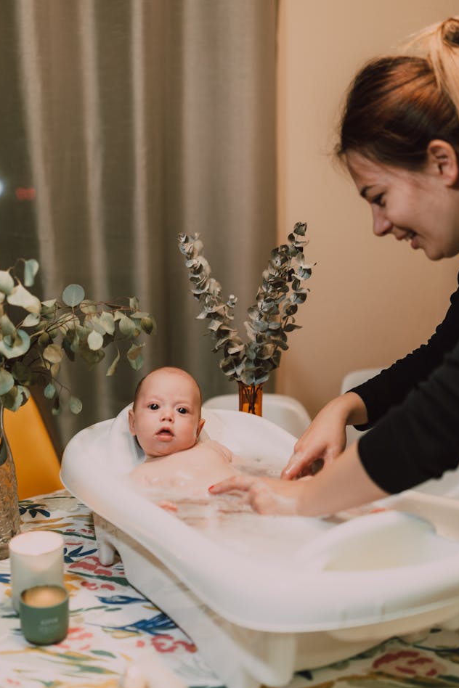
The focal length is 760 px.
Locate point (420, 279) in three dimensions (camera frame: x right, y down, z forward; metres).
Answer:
(0.57, -0.19, 2.29)

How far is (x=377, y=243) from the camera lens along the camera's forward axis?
2228 millimetres

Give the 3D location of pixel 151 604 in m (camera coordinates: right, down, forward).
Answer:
(-0.11, 0.38, 1.09)

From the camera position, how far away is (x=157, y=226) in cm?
186

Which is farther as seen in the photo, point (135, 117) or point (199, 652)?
point (135, 117)

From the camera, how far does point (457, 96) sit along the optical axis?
95 cm

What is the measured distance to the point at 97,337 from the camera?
1.19 metres

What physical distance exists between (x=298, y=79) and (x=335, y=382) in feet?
2.81

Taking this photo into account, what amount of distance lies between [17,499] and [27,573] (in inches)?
10.0

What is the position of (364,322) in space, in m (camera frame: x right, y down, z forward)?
(0.39, -0.06, 2.24)

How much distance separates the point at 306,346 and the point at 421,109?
126 cm

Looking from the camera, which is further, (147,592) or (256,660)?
(147,592)

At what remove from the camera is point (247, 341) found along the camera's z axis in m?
2.00

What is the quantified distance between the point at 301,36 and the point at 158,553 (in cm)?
159

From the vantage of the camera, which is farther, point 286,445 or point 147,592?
point 286,445

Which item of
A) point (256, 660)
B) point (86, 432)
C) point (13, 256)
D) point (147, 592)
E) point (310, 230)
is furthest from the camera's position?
point (310, 230)

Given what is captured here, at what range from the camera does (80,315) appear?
184cm

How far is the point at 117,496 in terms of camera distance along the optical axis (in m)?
1.06

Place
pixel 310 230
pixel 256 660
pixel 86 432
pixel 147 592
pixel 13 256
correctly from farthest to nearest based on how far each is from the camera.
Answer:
pixel 310 230
pixel 13 256
pixel 86 432
pixel 147 592
pixel 256 660

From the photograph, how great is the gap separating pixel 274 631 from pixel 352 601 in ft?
0.29

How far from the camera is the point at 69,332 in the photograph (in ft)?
3.97

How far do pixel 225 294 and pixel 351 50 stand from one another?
0.77 meters

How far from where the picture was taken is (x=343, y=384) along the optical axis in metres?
1.98
